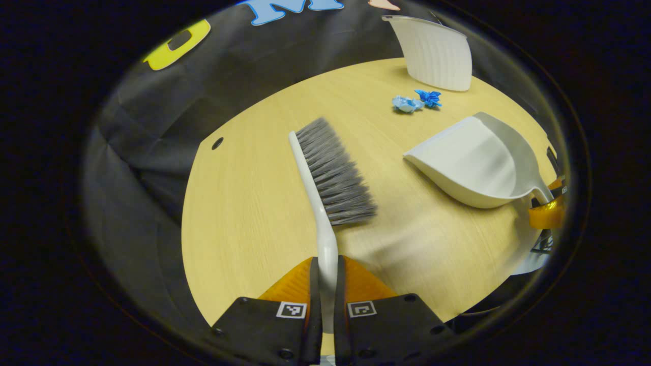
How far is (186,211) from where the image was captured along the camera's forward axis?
33.2 centimetres

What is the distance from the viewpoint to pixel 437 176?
0.553 feet

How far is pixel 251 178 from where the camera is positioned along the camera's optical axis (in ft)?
0.984

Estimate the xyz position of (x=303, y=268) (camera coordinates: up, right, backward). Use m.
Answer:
(-0.078, -0.018, -0.119)

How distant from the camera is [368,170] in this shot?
0.230 meters

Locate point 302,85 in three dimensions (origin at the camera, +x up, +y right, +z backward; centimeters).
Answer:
(43.5, -8.8, -50.2)

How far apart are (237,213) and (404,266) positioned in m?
0.280

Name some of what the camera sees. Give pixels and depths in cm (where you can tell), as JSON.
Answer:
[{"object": "wooden desktop", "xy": [244, 213], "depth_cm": 25.8}, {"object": "dustpan", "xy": [473, 162]}, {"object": "small broom", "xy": [325, 173]}]

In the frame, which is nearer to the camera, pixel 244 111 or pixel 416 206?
pixel 416 206

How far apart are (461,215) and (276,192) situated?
0.914ft

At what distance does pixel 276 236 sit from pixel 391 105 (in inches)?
14.20

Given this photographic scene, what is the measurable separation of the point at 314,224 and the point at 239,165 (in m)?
0.251

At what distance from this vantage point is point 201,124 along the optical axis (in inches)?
19.73

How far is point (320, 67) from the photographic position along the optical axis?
50.0cm

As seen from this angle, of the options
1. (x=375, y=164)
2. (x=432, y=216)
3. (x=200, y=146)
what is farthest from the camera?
(x=200, y=146)

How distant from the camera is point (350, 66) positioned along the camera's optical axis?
0.504 m

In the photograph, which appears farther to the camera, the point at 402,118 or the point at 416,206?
the point at 402,118

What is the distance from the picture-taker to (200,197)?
1.100 ft
